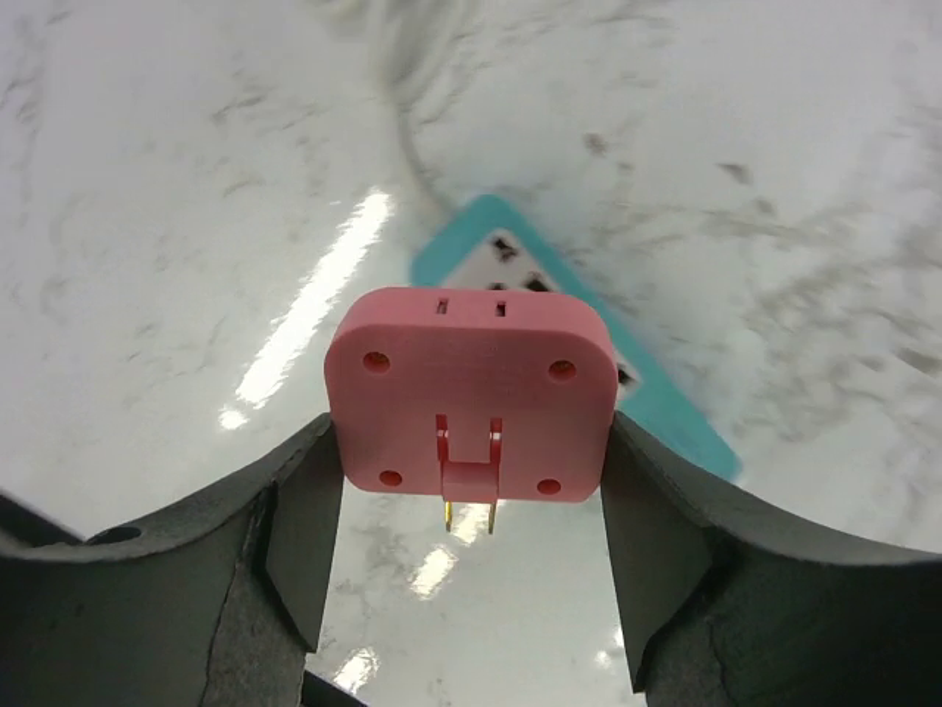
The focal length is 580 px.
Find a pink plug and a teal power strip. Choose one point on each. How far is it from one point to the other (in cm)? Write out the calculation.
Pink plug: pixel (473, 396), depth ~ 12.5 cm
Teal power strip: pixel (492, 249), depth ~ 21.8 cm
Offset across the image ~ 4.9 cm
Depth offset = 21.8 - 12.5 = 9.3 cm
Straight-line distance = sqrt(offset across the image**2 + depth offset**2) = sqrt(4.9**2 + 9.3**2) = 10.5 cm
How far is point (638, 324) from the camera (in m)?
0.257
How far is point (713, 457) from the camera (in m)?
0.238
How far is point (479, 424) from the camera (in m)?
0.130
